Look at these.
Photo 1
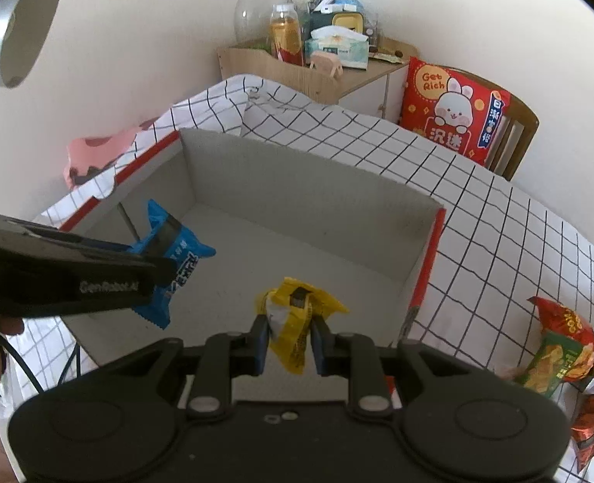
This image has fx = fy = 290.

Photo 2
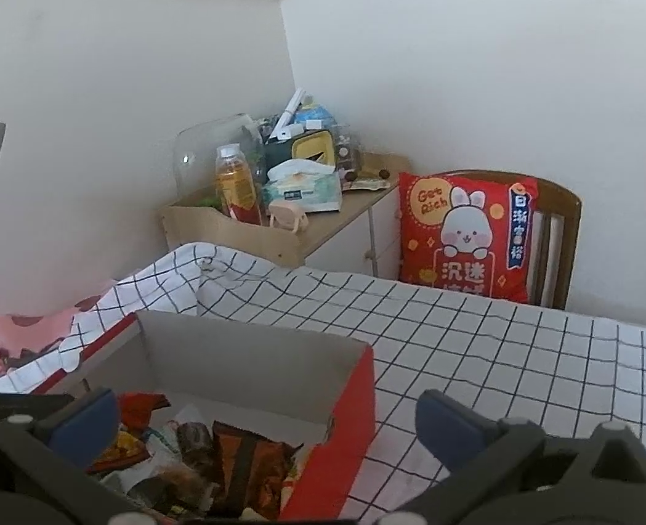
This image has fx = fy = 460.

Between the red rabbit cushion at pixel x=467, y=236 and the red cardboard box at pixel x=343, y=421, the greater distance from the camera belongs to the red rabbit cushion.
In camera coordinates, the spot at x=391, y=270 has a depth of 1.16 m.
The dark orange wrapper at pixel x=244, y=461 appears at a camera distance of 0.34 m.
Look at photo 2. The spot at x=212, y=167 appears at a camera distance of 0.88 m.
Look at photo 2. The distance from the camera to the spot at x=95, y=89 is 0.75 m.
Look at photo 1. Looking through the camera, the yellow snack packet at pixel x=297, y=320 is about 0.13 m away.
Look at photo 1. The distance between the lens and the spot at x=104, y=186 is 0.36 m.
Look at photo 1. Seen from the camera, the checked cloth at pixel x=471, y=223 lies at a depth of 0.32 m.
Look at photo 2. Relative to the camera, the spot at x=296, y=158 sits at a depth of 1.04 m.
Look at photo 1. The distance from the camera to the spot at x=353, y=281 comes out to 0.28 m.
